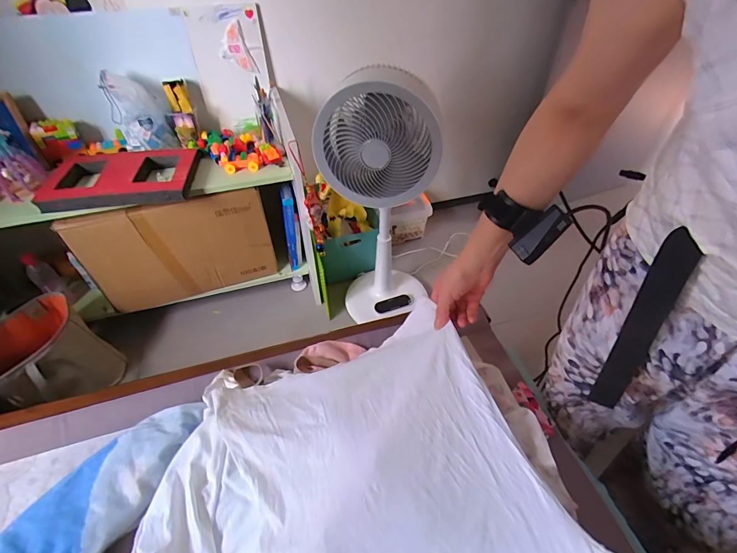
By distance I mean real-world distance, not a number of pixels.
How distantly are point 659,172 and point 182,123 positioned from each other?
115.0 cm

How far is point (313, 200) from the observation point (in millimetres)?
1010

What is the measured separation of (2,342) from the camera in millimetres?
998

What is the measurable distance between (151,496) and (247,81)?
1088mm

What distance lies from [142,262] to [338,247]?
60.0 cm

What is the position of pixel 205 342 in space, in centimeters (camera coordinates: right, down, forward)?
(-57.0, 23.1, 130.0)

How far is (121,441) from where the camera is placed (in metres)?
0.51

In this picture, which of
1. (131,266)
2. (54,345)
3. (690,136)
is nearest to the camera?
(690,136)

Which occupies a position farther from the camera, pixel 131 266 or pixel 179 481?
pixel 131 266

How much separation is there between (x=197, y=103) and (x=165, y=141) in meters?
0.15

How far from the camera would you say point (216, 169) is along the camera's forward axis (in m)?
1.06

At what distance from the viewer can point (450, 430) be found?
44.7 cm

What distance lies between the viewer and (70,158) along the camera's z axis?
1.05 meters

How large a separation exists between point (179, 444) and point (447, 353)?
37.9cm

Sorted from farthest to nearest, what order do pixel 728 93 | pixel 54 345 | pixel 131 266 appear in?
pixel 131 266 → pixel 54 345 → pixel 728 93

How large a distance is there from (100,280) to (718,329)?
4.392 feet

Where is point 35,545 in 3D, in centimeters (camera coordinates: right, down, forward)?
(-37.1, 30.0, 41.5)

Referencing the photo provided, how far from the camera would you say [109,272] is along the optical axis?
3.515ft

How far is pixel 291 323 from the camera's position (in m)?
1.41

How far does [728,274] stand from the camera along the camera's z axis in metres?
0.34

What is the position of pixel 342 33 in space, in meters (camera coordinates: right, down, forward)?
(-0.072, -0.682, 1.045)

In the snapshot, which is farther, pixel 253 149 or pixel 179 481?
pixel 253 149

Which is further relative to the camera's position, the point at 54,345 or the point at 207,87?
the point at 207,87
